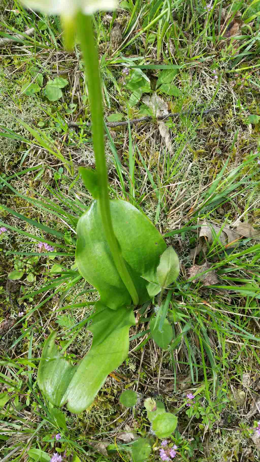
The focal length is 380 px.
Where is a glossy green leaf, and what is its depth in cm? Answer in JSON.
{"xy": [131, 248], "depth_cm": 36.8}
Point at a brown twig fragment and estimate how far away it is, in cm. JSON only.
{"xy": [148, 118], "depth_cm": 47.6}
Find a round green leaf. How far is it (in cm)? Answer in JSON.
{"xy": [161, 335], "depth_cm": 37.5}
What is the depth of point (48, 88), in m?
0.493
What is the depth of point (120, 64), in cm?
48.5
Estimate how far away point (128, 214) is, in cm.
35.7
